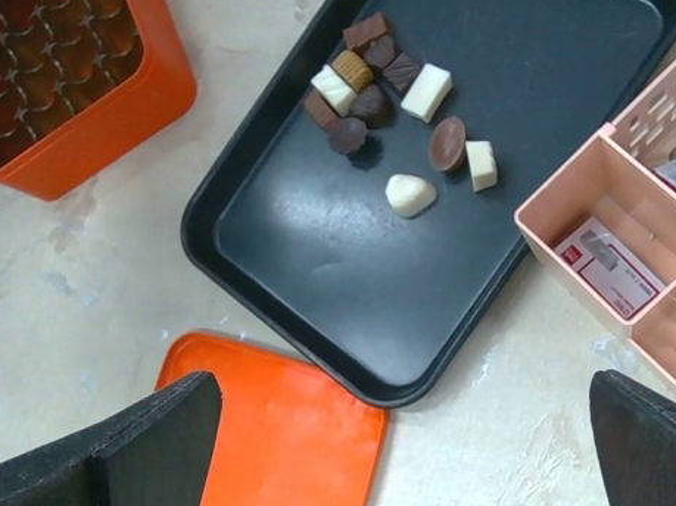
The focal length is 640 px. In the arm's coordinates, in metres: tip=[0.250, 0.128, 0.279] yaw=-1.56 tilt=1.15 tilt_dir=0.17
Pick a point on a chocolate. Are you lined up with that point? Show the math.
Chocolate: at (370, 100)
Going straight down, the gripper lands at: (550, 434)
Error right in the image: about -0.111 m
Error up in the image: about 0.237 m
Image right, in the arm's axes = (cos(yaw), sin(yaw)) = (cos(-1.56), sin(-1.56)) = (0.011, -1.000)
Image up, in the arm's axes = (-sin(yaw), cos(yaw)) = (1.000, 0.011)
Move = error right * image right + error up * image up = -0.111 * (0.011, -1.000) + 0.237 * (1.000, 0.011) = (0.236, 0.114) m
Goal = tip + move = (0.250, 0.128) + (0.236, 0.114) = (0.486, 0.242) m
Distance to move = sqrt(0.236^2 + 0.114^2) = 0.262 m
Lined up (within 0.02 m)? 0.262 >= 0.02, so no
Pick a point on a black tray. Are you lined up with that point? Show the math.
Black tray: at (363, 278)
Going straight down, the gripper lands at: (550, 434)
Error right in the image: about -0.126 m
Error up in the image: about 0.111 m
Image right, in the arm's axes = (cos(yaw), sin(yaw)) = (cos(-1.56), sin(-1.56)) = (0.011, -1.000)
Image up, in the arm's axes = (-sin(yaw), cos(yaw)) = (1.000, 0.011)
Move = error right * image right + error up * image up = -0.126 * (0.011, -1.000) + 0.111 * (1.000, 0.011) = (0.110, 0.127) m
Goal = tip + move = (0.250, 0.128) + (0.110, 0.127) = (0.360, 0.255) m
Distance to move = sqrt(0.110^2 + 0.127^2) = 0.168 m
Lined up (within 0.02 m)? 0.168 >= 0.02, so no
